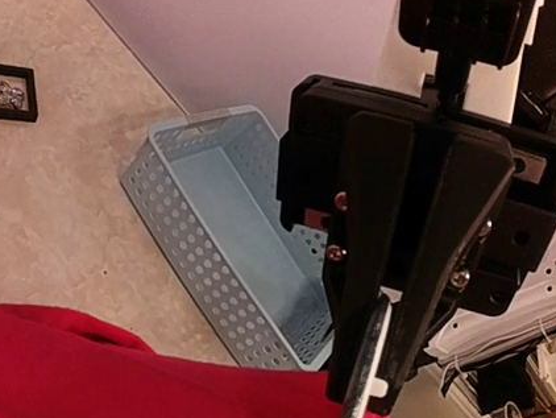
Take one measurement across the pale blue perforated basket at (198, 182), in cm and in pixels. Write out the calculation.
Physical span ≈ 29.3 cm
Edge pixels: (175, 120), (322, 362)
Apparent span = √((322 − 175)² + (362 − 120)²) = 283 px
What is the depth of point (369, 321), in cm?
10.2
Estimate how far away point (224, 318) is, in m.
0.463
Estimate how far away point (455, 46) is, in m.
0.114
